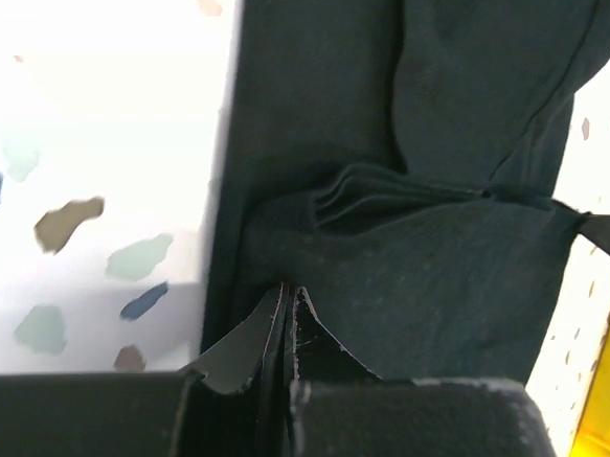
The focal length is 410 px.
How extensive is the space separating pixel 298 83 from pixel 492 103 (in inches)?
4.70

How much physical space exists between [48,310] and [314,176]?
0.10 meters

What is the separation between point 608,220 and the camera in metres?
0.24

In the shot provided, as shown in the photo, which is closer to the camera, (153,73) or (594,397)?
(153,73)

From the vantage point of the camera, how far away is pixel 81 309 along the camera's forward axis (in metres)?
0.12

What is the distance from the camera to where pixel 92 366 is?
0.12 m

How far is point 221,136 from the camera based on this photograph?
5.24 inches

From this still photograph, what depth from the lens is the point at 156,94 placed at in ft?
0.39

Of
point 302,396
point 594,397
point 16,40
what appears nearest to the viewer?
point 302,396

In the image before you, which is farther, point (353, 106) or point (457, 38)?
point (457, 38)

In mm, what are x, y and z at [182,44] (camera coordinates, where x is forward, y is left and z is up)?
(120, 36, 54)

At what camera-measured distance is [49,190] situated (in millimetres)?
108

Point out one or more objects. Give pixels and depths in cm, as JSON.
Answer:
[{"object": "black cloth", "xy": [442, 286], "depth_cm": 21.3}]

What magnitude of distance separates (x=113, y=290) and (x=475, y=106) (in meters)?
0.18

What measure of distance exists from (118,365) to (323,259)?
80 mm

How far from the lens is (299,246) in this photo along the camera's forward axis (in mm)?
153

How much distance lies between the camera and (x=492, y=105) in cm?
20.7

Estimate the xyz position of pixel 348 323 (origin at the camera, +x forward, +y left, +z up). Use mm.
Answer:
(180, -19, -42)
